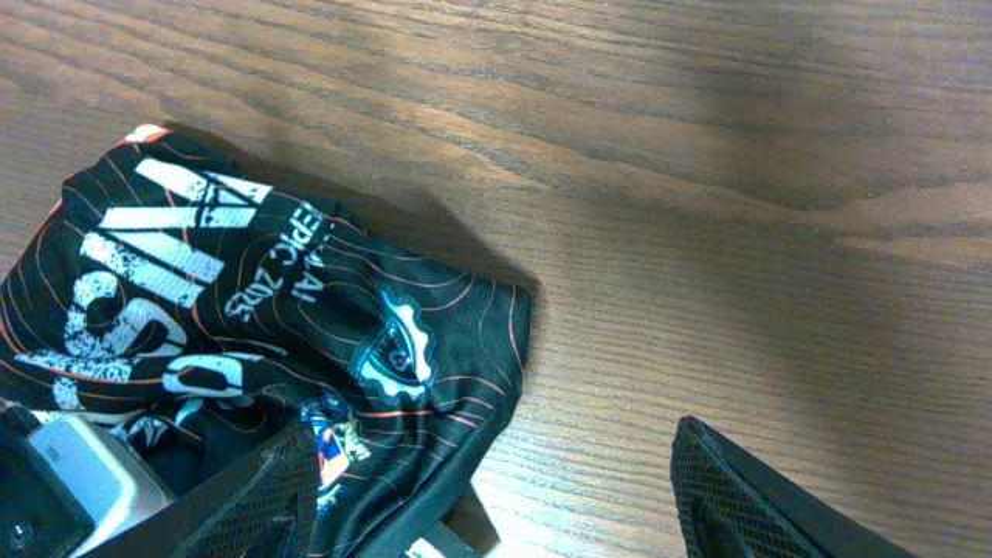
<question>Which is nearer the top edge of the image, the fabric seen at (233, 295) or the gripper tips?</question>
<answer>The fabric seen at (233, 295)</answer>
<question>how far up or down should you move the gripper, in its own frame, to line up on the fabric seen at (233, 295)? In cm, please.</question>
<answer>2.6 cm down</answer>
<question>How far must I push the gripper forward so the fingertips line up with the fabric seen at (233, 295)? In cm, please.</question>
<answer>12.1 cm</answer>
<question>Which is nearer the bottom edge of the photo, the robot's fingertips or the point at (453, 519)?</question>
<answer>The point at (453, 519)</answer>
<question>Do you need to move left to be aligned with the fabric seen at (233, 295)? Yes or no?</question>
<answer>Yes</answer>
